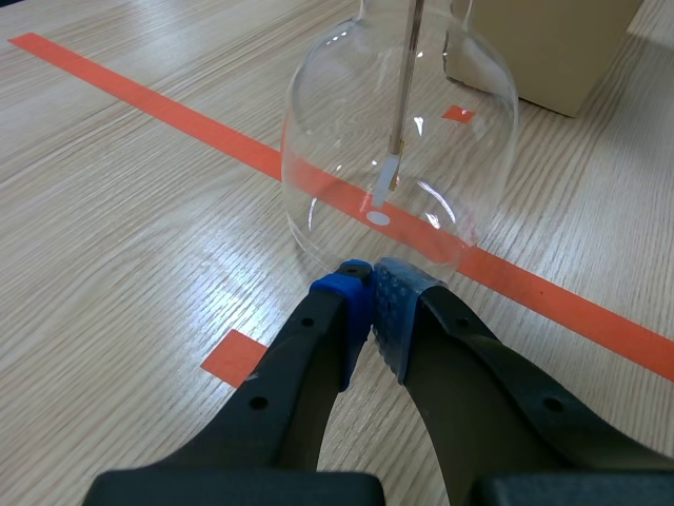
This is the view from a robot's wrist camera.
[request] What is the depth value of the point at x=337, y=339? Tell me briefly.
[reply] Looks like 9.8 cm.
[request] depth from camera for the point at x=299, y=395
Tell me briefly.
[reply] Close to 6.9 cm.
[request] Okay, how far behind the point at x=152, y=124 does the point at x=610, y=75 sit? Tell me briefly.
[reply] 6.1 cm, approximately.
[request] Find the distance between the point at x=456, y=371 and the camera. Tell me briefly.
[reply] Its depth is about 8.5 cm.
